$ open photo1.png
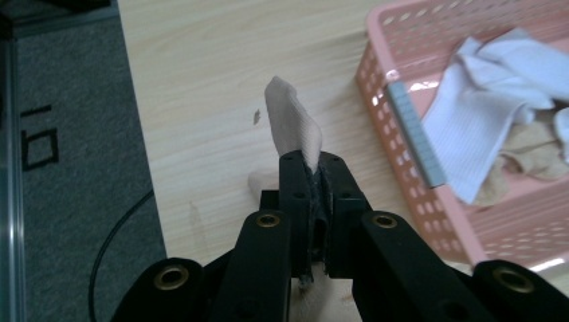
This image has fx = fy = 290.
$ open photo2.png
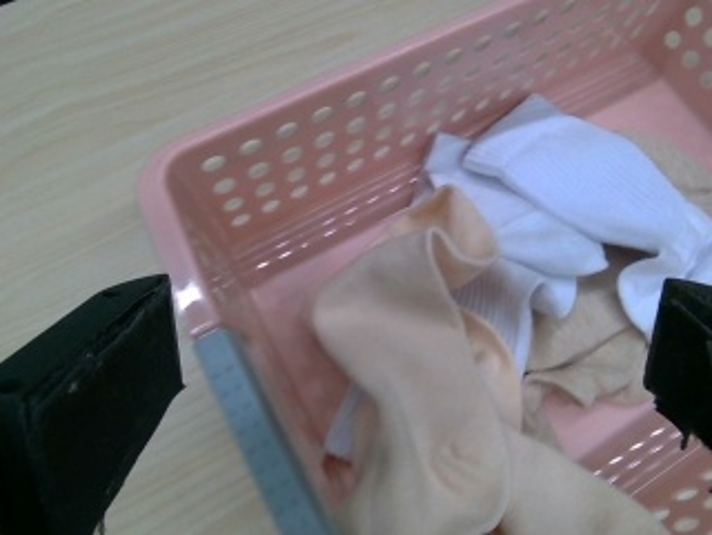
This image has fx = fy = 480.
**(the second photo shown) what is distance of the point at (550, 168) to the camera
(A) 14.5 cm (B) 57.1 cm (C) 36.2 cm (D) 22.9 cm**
D

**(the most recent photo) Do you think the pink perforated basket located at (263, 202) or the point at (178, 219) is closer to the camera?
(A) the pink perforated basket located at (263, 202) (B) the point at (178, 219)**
B

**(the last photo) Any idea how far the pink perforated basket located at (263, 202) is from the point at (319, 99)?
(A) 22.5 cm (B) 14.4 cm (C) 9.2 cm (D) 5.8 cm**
D

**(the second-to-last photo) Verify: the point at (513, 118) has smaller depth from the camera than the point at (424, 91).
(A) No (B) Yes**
B

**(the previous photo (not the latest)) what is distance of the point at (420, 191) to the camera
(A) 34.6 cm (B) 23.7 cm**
B

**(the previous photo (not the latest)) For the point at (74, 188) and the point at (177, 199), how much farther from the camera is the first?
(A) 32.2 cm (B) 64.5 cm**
B

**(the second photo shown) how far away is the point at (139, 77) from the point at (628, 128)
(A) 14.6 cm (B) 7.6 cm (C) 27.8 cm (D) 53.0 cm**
C

